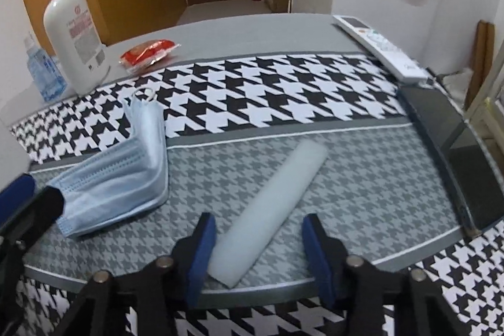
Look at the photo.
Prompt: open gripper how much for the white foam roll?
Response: 22 millimeters.

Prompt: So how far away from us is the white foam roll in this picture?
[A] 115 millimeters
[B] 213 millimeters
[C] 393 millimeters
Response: A

